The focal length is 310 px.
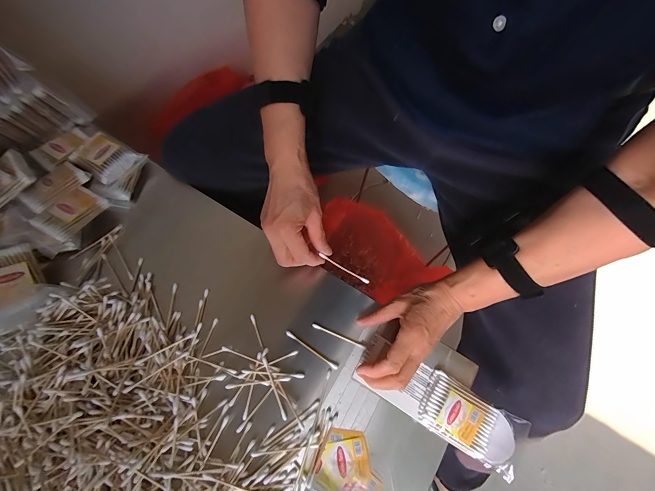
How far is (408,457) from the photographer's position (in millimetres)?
342

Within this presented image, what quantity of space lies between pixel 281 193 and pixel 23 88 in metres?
0.379

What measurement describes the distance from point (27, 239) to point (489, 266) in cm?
54.7

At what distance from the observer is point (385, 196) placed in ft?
3.314

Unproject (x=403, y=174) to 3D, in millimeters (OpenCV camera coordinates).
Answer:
(128, -119, 509)

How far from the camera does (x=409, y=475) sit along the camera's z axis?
33.7 centimetres

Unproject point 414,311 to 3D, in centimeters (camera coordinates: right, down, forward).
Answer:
(9.8, 7.4, 34.6)

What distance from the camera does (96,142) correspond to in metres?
0.436

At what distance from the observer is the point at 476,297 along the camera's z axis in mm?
338

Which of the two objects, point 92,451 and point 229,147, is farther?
point 229,147

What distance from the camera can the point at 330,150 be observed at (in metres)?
0.452

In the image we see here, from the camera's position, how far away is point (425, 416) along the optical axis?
35.5cm

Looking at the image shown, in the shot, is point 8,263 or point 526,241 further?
point 8,263

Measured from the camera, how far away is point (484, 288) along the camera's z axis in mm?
331

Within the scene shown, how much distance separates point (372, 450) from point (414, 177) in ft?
1.277

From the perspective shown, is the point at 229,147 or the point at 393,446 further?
the point at 229,147

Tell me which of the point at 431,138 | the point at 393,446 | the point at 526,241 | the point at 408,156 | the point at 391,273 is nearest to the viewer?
the point at 526,241

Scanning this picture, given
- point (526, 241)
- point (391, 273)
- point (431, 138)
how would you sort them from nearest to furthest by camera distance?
point (526, 241) → point (431, 138) → point (391, 273)

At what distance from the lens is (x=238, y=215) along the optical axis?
551 millimetres

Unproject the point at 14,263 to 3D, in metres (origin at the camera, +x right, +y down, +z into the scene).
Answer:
(-0.366, 0.021, 0.367)

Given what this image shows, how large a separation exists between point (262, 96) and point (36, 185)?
1.027ft

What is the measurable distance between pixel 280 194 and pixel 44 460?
34.8 centimetres

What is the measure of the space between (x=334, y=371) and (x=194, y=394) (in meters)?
0.160
